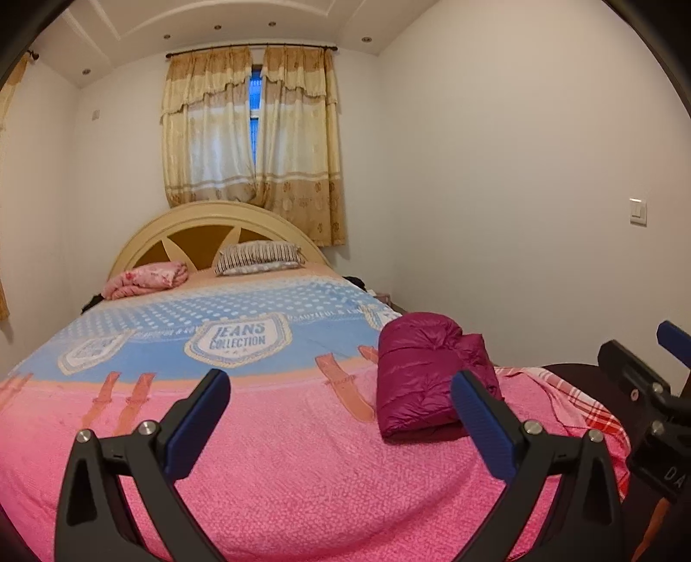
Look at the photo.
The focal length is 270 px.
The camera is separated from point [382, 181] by 217 cm.
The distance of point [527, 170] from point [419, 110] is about 103 cm.
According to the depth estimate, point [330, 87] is 176 cm from the camera.
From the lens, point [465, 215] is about 139 cm away.
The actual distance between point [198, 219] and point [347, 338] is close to 163 cm.
